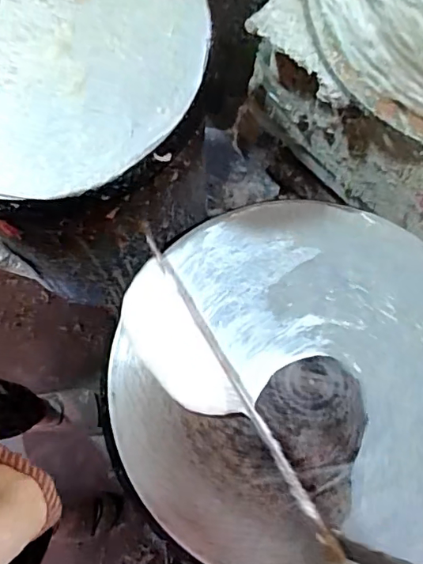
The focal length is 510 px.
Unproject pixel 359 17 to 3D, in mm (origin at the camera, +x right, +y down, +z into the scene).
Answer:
(165, -288, 627)

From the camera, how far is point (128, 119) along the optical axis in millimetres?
587

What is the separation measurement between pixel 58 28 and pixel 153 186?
19.6 centimetres

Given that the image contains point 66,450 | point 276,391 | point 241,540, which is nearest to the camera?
point 241,540

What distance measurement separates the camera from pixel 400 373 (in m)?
0.482

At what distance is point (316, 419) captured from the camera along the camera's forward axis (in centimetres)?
46.6

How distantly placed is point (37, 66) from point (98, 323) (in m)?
0.884

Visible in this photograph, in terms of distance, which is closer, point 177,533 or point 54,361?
point 177,533

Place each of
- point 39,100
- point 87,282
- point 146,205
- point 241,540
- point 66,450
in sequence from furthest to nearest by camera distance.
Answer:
point 66,450 → point 87,282 → point 146,205 → point 39,100 → point 241,540

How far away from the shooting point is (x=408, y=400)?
47.0cm

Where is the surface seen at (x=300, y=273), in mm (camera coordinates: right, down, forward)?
(90, -5, 525)

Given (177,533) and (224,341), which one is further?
(224,341)

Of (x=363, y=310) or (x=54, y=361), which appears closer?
(x=363, y=310)

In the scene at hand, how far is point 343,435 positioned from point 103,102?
1.424 ft

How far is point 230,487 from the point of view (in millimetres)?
441

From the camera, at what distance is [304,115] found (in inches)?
30.73

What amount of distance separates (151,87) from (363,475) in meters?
0.464

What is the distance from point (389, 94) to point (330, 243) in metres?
0.216

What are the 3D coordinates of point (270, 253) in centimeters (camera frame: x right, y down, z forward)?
(6.0, -2.6, 53.7)

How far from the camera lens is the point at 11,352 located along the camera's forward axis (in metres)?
1.426

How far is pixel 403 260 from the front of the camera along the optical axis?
53.3 cm

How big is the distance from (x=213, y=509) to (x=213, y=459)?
4.4 cm

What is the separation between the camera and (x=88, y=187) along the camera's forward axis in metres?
0.566
